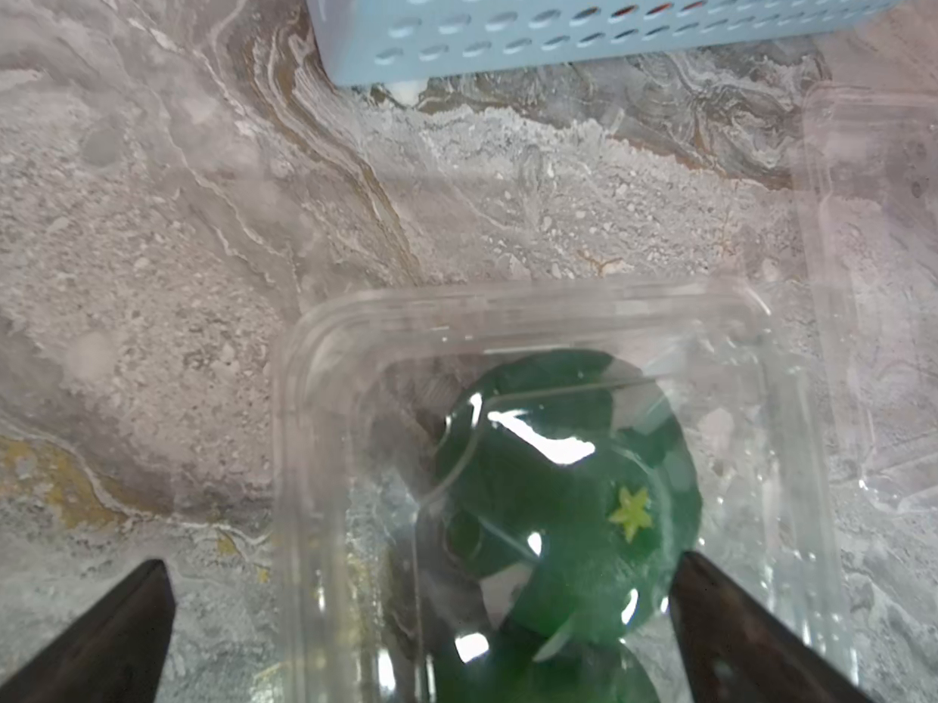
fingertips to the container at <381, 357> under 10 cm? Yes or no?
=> yes
